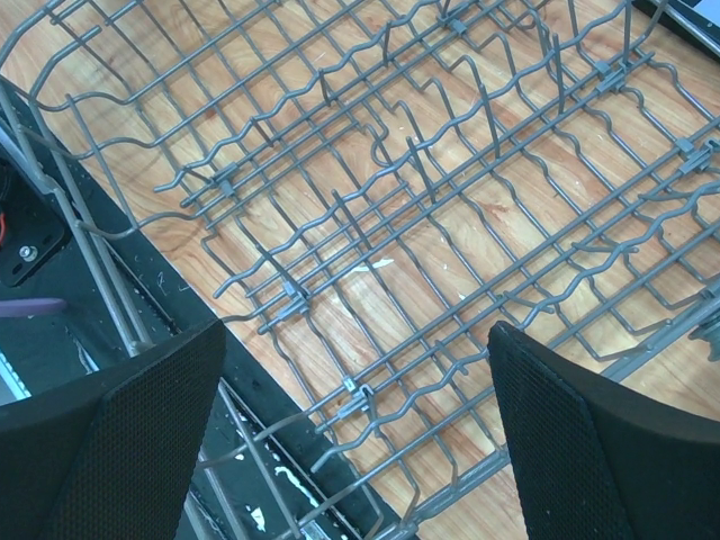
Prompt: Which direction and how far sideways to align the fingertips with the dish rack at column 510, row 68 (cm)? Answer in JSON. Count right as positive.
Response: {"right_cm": 10.6}

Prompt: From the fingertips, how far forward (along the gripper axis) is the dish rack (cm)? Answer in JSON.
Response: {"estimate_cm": 26.6}

